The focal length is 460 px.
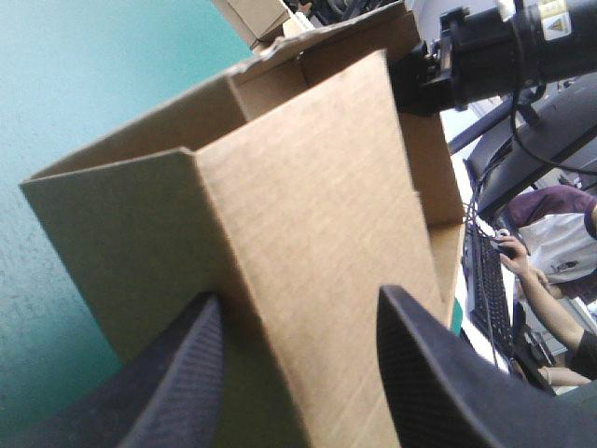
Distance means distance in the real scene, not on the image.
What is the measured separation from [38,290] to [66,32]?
12.88 inches

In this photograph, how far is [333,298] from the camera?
5.64 inches

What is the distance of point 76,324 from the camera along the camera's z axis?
35.9 cm

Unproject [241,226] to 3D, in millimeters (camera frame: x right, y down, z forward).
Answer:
(-13, 6, 111)

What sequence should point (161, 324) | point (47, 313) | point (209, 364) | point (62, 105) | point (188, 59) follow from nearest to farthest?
point (209, 364)
point (161, 324)
point (47, 313)
point (62, 105)
point (188, 59)

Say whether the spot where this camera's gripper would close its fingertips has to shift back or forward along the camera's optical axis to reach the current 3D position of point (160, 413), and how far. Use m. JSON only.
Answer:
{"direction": "back", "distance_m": 0.050}

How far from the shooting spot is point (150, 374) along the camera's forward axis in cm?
8.0

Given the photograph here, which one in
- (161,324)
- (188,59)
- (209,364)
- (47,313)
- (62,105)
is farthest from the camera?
(188,59)

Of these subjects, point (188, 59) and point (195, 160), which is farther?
point (188, 59)

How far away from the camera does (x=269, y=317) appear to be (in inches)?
4.60

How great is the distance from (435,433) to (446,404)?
0.40 inches

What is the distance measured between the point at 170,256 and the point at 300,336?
4.2cm

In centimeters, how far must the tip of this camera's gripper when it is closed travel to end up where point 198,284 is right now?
2.9

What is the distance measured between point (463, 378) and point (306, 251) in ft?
0.21

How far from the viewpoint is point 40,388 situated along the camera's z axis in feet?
1.05

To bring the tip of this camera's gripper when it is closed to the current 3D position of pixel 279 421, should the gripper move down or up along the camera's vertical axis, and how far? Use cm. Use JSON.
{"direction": "down", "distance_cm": 3.0}

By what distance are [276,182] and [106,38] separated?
549 millimetres

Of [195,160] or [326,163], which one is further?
[326,163]

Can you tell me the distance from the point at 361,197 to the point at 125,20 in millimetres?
587

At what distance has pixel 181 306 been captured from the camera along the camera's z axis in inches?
5.13

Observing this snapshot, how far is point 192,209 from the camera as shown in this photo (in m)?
0.11

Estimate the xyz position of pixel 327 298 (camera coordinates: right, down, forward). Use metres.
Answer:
(0.010, 0.030, 0.141)

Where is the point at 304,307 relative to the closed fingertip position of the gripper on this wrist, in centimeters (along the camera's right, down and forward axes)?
(0.1, -0.1, 1.0)

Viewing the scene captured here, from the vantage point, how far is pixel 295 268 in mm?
128

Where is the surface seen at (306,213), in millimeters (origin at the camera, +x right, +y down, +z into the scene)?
(3, 4, 135)

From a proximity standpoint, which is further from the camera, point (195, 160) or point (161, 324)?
point (161, 324)

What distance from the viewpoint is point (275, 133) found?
12.6cm
